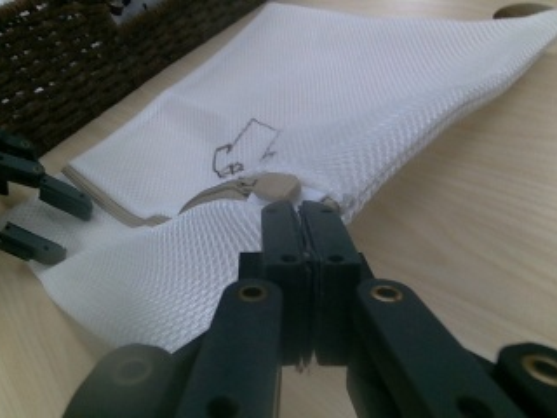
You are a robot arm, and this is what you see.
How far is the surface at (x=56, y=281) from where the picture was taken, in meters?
approximately 0.235 m
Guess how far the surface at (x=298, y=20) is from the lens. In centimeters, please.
approximately 42.0 cm
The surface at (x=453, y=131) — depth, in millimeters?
approximately 272 mm
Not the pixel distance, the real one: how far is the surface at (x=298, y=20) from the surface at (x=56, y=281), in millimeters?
approximately 356 mm
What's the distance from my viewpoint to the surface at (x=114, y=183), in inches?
approximately 11.9 in
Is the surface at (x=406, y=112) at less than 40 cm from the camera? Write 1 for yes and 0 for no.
1
